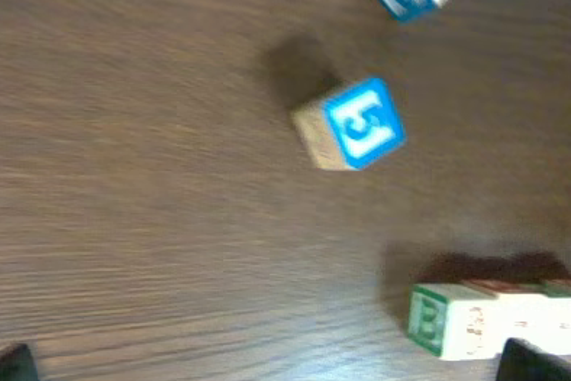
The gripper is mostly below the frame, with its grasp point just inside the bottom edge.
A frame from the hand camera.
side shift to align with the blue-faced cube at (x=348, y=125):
Right by 3 cm
